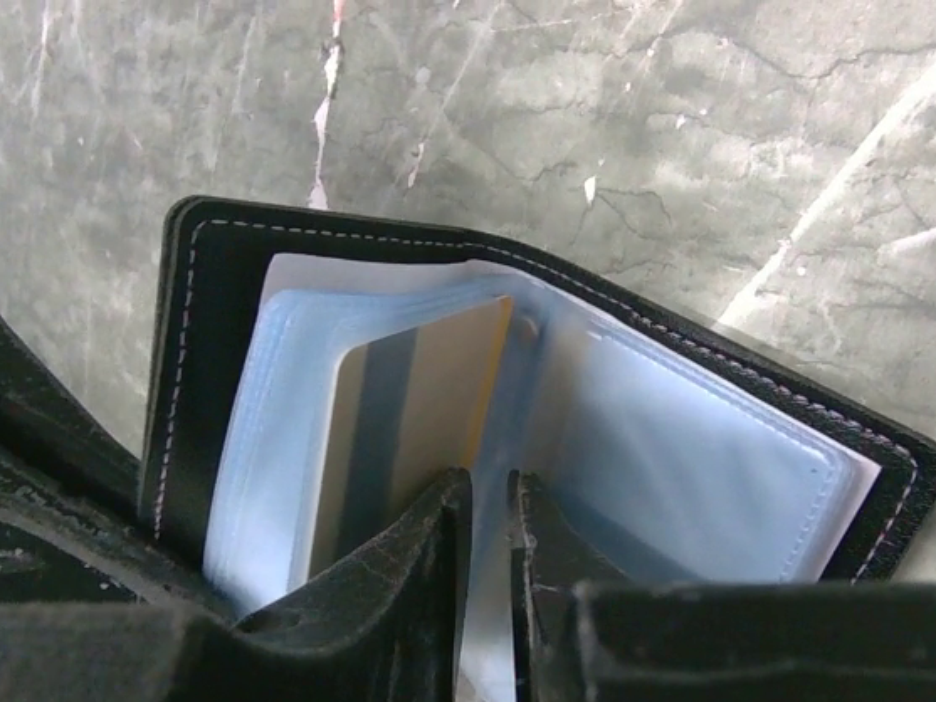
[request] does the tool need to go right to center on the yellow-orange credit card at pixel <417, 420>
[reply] No.
